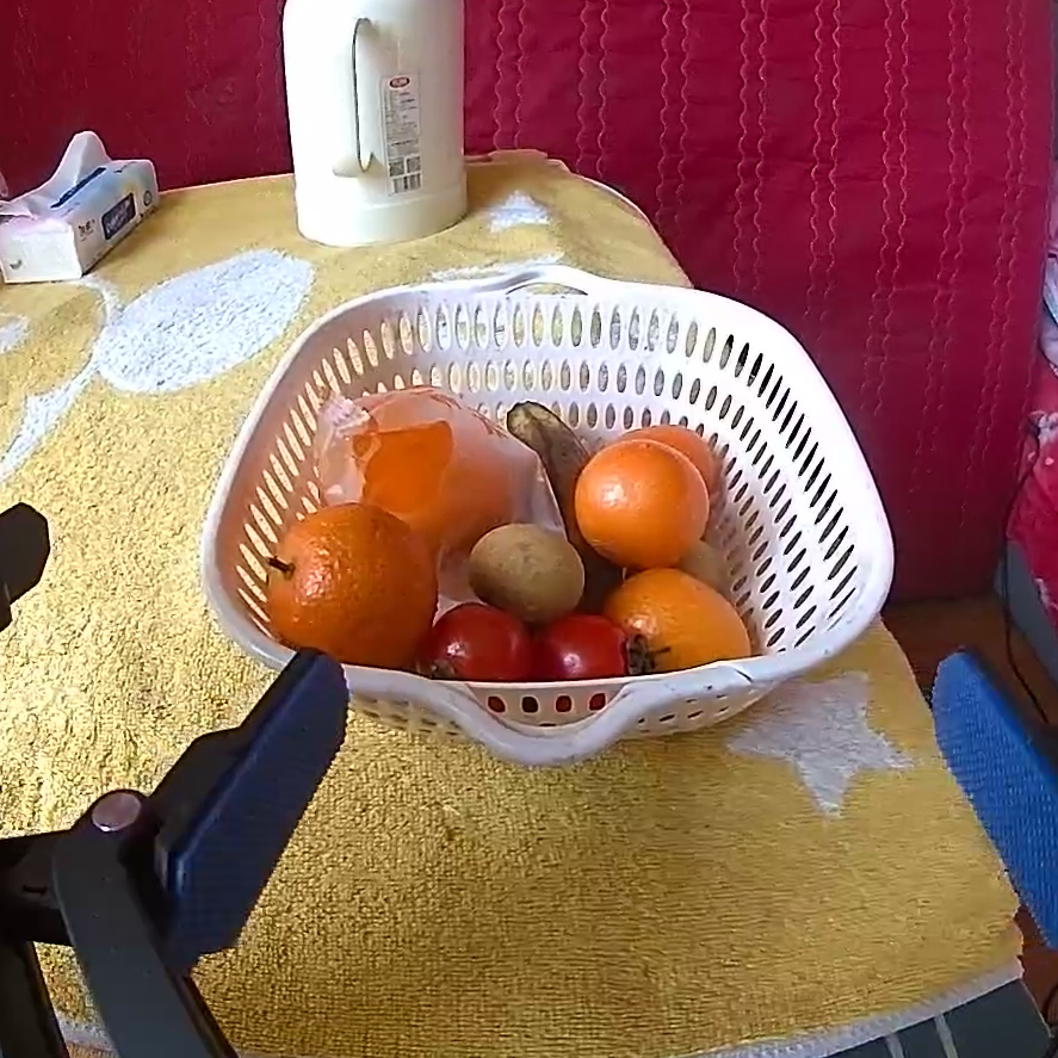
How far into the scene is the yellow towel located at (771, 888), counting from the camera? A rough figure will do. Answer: 6 in
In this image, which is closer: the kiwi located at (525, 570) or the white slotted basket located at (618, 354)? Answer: the kiwi
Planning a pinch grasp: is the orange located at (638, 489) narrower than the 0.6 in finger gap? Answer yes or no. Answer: no
